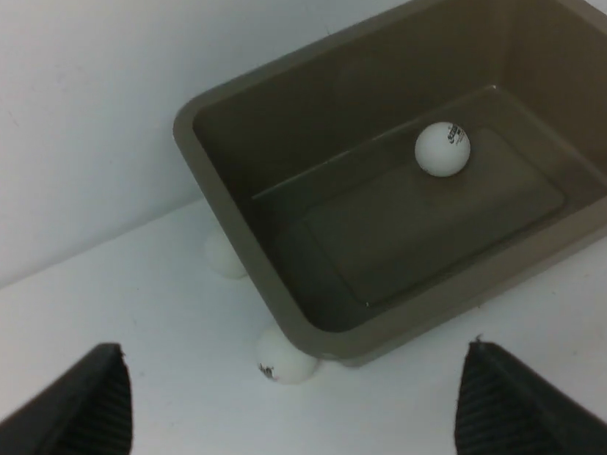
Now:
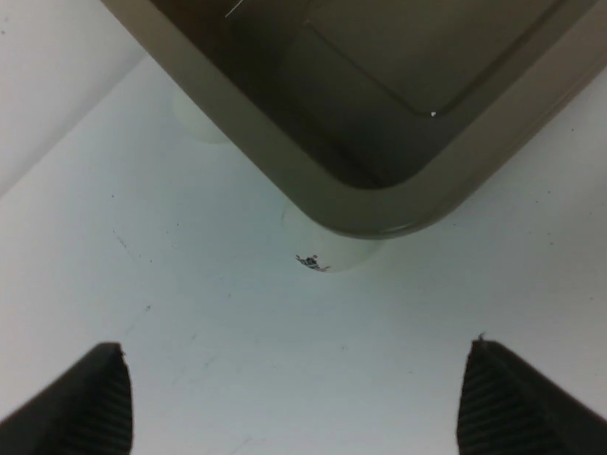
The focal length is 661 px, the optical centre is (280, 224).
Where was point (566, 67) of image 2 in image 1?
[441, 297]
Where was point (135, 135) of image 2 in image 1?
[165, 254]
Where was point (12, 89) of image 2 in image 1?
[95, 199]
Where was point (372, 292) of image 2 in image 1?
[299, 404]
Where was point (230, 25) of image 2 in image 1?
[253, 204]
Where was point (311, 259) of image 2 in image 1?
[269, 369]
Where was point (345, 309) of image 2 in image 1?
[278, 410]
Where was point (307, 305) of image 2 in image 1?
[254, 401]
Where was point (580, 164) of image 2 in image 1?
[447, 360]
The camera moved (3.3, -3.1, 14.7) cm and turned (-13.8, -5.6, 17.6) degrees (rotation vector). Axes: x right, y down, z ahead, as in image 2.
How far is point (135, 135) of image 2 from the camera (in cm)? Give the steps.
Match in image 1: (165, 254)
Lens distortion: small
Without the rotation = (165, 254) rotated by (13.8, 5.6, -17.6) degrees = (219, 120)
Parallax in x = 219 − 135 = 84 px
Pixels from centre = 219 − 280 = -61 px
Depth = (focal length × move right − pixels from centre × move ahead) / parallax = (661 × 3.3 − (-61) × 14.7) / 84 = (2181.3 − (-896.7)) / 84 = 3078 / 84 = 36.6 cm
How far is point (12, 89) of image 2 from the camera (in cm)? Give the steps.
Match in image 1: (95, 199)
Lens distortion: small
Without the rotation = (95, 199) rotated by (13.8, 5.6, -17.6) degrees = (135, 89)
Parallax in x = 135 − 12 = 123 px
Pixels from centre = 135 − 280 = -145 px
Depth = (focal length × move right − pixels from centre × move ahead) / parallax = (661 × 3.3 − (-145) × 14.7) / 123 = (2181.3 − (-2131.5)) / 123 = 4312.8 / 123 = 35.1 cm
